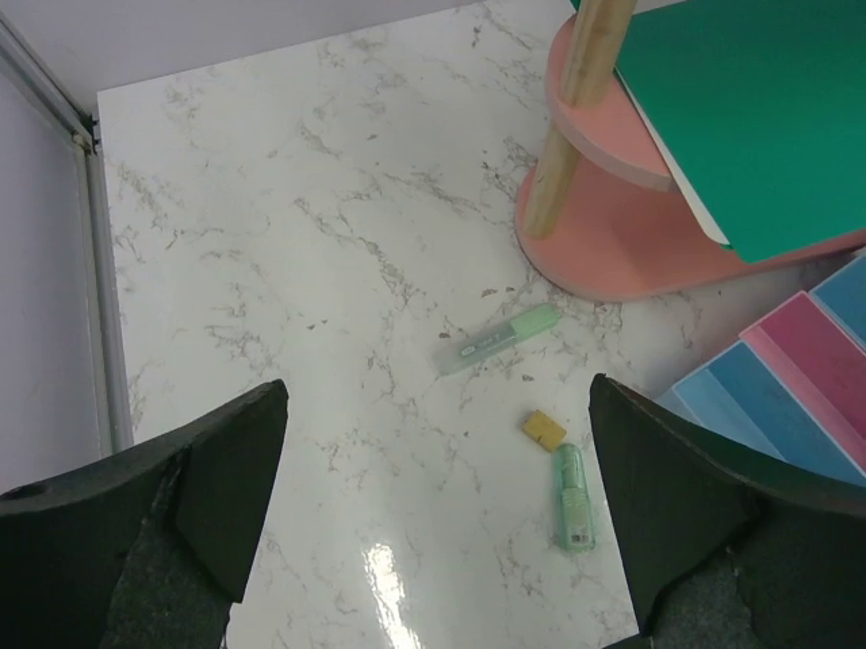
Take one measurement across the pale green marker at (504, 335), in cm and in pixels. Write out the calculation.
Real size ≈ 12.3 cm
Edges: (436, 366), (557, 312)
Size in the image = √((557 - 436)² + (366 - 312)²) = 133 px
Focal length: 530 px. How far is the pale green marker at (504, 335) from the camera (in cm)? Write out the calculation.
Depth = focal length · real size / size in the image = 530 · 12.3 / 133 = 49.0 cm
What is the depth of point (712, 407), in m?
0.467
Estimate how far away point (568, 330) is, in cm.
49.9
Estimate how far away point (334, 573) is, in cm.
41.9
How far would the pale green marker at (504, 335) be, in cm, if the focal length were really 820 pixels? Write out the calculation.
Depth = focal length · real size / size in the image = 820 · 12.3 / 133 = 75.8 cm
